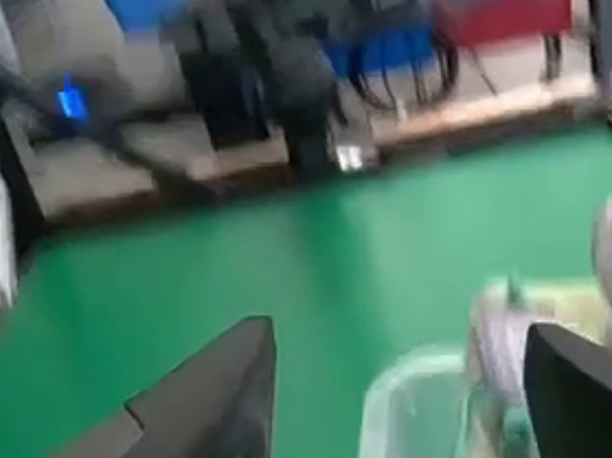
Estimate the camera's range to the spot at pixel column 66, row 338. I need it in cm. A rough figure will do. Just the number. 66
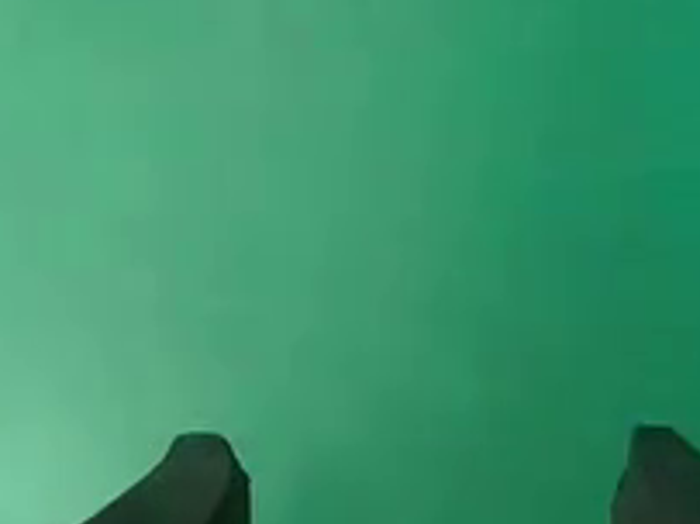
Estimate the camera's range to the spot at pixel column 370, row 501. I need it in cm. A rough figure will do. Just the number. 15
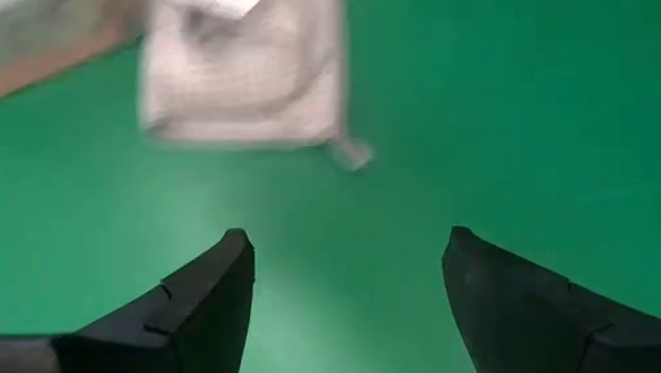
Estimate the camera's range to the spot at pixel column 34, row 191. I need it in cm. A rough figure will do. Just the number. 24
